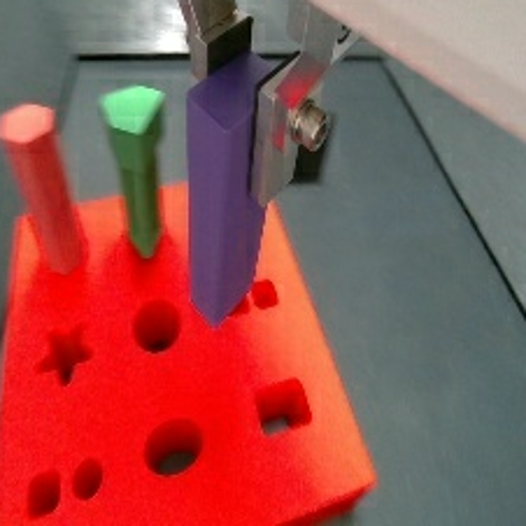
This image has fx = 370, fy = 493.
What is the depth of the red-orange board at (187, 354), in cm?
26.7
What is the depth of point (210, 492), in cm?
21.9
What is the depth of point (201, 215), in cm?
15.5
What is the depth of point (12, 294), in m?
0.282
